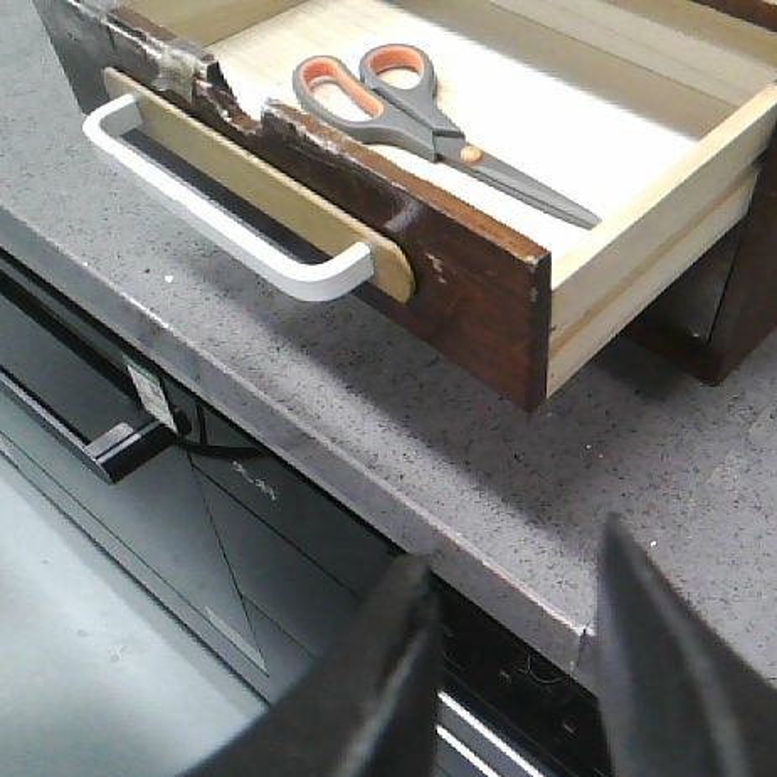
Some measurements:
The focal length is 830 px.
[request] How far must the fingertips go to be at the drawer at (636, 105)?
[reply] approx 37.5 cm
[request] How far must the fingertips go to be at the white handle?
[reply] approx 21.8 cm
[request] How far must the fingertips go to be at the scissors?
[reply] approx 34.5 cm
